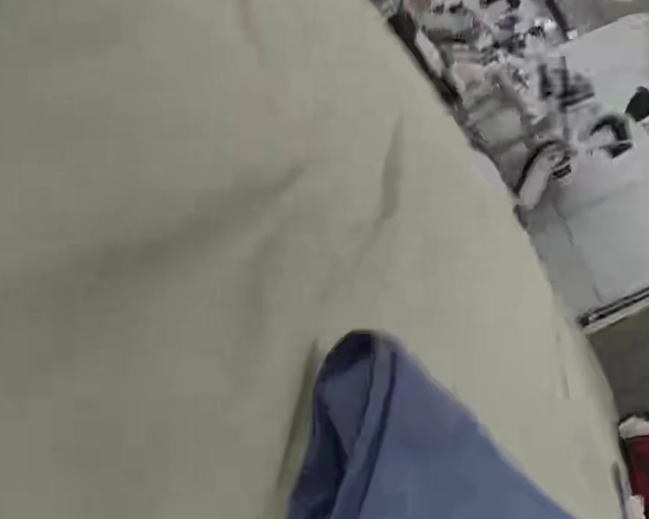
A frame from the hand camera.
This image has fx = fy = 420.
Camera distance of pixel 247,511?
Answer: 9cm
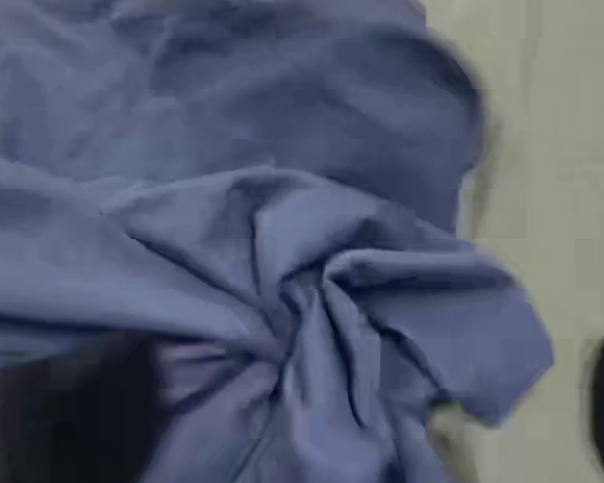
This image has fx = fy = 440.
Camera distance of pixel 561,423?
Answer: 14cm
